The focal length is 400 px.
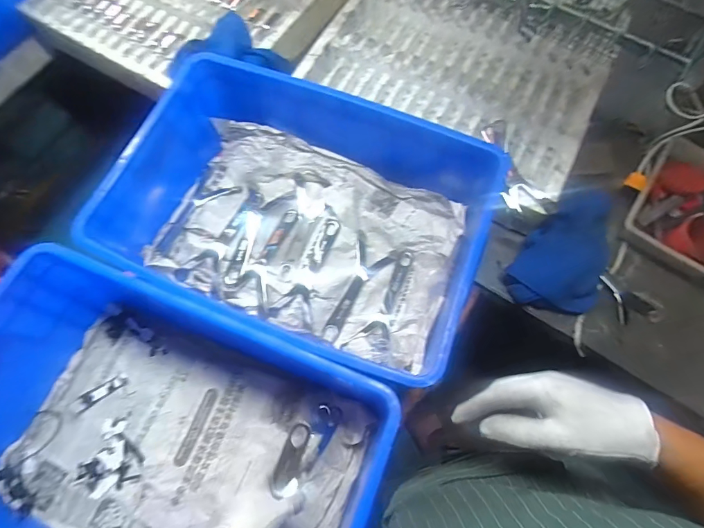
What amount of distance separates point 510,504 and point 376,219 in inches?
18.43

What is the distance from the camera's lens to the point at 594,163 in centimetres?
74.2

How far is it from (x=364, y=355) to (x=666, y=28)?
2.048 ft

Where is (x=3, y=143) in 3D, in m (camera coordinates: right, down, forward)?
(-1.189, -0.412, 1.354)

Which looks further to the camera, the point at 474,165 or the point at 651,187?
the point at 651,187

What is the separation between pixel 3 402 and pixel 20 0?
2.699ft

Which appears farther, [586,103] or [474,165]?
[586,103]

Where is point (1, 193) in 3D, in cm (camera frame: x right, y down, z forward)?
(-122.9, -24.7, 139.4)

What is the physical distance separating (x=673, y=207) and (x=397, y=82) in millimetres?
551

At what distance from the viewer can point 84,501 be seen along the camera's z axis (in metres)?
0.57

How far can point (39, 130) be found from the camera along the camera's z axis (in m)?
1.44

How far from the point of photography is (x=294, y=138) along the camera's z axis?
68.8 cm

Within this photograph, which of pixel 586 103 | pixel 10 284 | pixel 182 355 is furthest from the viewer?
pixel 586 103

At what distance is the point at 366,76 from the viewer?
0.81 m

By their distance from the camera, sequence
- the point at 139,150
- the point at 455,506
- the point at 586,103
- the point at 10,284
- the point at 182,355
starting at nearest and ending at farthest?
the point at 455,506 < the point at 10,284 < the point at 139,150 < the point at 182,355 < the point at 586,103

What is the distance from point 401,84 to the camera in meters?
0.79

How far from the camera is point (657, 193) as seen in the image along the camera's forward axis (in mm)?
705

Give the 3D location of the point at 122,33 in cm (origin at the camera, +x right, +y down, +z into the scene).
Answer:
(-48.2, -48.5, 83.5)

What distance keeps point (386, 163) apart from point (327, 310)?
285mm

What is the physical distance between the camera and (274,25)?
83.7 cm

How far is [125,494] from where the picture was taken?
22.77 inches

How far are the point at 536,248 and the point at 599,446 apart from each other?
449 millimetres

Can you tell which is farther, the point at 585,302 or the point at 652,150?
the point at 652,150
